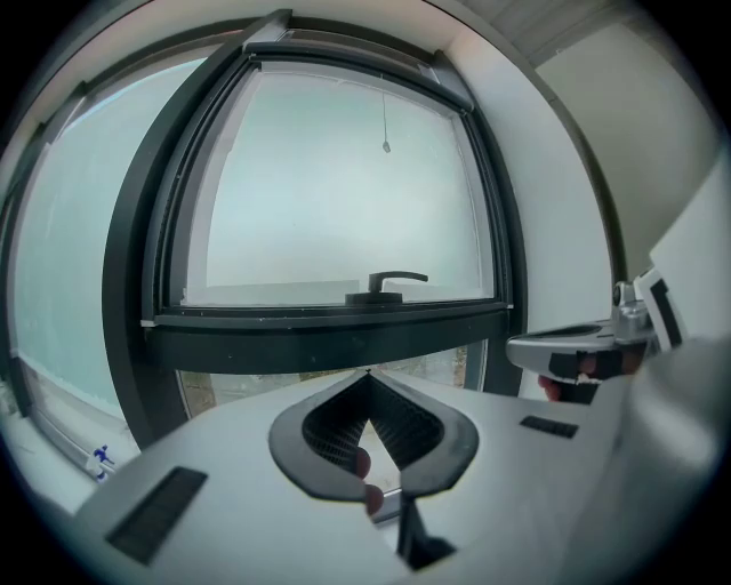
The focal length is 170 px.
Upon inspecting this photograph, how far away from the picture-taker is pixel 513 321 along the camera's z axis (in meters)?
0.427

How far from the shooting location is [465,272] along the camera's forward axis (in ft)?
1.594

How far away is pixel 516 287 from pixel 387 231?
1.378ft

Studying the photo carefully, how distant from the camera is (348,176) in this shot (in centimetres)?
36.7

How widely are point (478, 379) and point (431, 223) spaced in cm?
55.6

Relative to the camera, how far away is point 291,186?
32.2 centimetres

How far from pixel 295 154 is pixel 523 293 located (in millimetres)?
721

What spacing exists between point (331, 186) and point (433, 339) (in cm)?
41.0

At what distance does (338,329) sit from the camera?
283 millimetres

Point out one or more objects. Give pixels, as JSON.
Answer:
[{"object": "black window handle", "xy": [376, 282]}]

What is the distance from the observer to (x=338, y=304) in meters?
0.320

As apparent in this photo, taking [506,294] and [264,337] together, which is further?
[506,294]

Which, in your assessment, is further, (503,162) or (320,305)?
(503,162)

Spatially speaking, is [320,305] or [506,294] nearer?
[320,305]

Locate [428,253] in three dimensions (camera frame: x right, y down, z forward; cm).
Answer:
(16.6, -9.9, 44.0)

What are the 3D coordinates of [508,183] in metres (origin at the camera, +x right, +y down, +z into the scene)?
(0.480, -0.361, 0.429)

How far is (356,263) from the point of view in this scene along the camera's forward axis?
1.213ft

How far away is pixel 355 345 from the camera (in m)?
0.294
